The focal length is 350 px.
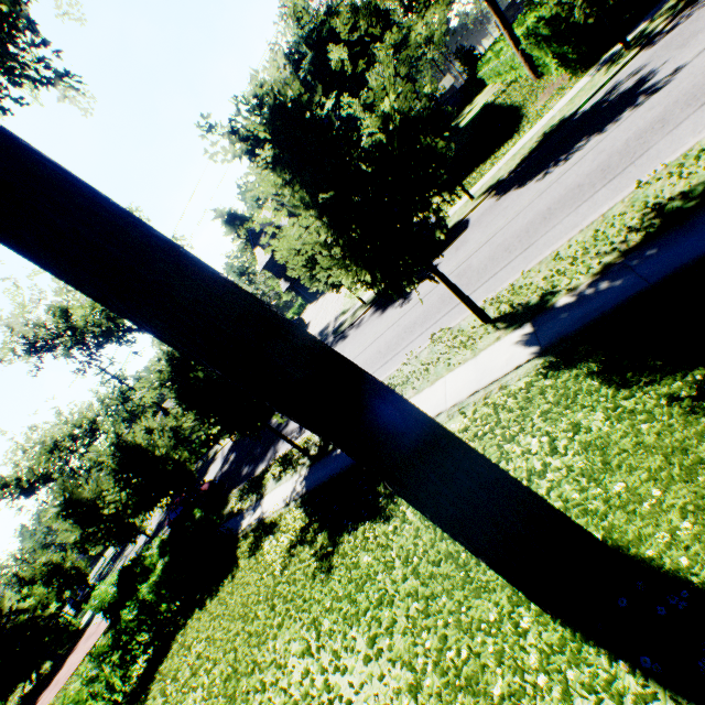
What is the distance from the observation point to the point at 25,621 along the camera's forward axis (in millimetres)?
24750

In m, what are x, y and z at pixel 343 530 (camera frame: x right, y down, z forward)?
(-0.20, 3.78, 7.50)

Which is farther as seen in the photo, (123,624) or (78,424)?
(78,424)

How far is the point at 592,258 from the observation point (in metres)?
6.87

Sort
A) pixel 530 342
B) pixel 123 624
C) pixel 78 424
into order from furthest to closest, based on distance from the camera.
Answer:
1. pixel 78 424
2. pixel 123 624
3. pixel 530 342

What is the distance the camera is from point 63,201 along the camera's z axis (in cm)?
194

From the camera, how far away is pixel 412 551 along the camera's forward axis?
213 inches

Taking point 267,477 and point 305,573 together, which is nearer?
point 305,573

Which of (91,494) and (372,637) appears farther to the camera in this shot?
(91,494)

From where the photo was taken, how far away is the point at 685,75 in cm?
871

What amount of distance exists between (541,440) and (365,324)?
14.2 m

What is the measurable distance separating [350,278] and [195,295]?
5799mm

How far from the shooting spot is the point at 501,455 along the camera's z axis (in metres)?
5.36

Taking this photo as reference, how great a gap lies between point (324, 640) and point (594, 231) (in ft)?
29.6

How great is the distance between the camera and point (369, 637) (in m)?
4.77

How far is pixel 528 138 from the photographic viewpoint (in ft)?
53.2

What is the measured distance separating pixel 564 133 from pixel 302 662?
17.3 metres

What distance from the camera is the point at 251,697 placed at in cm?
579

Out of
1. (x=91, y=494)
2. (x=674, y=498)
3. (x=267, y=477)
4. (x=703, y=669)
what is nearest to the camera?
(x=703, y=669)

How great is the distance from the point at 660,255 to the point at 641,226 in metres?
1.10

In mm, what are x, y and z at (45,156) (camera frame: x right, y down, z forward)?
(-1766, -1126, 2029)

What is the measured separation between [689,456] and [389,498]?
15.6 feet

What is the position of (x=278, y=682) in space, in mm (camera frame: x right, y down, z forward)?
(-1191, 5287, 5648)
